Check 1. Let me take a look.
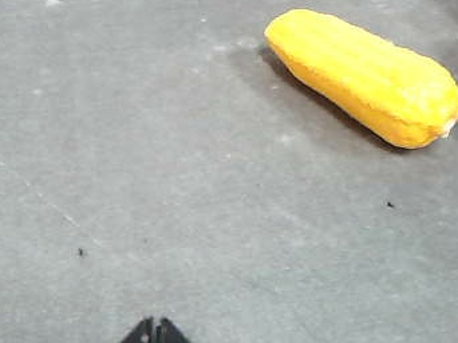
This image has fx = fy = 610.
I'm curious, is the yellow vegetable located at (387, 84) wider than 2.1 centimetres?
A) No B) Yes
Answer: B)
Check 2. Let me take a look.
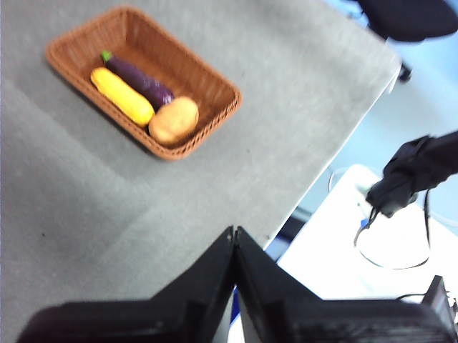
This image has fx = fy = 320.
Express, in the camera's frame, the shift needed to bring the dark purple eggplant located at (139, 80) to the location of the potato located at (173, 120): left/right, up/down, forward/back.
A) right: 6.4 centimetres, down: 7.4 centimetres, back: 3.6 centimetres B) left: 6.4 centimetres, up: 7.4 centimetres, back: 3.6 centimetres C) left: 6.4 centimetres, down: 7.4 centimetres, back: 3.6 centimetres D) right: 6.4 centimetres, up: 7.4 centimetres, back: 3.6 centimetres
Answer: A)
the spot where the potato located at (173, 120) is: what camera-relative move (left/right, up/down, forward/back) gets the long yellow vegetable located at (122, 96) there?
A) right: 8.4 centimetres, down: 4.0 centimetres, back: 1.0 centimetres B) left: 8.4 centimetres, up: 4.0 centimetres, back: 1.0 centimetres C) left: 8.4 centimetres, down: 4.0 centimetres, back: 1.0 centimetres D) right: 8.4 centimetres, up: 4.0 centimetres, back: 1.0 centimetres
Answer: A)
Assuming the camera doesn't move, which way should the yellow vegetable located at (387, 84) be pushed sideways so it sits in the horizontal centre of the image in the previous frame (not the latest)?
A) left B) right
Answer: A)
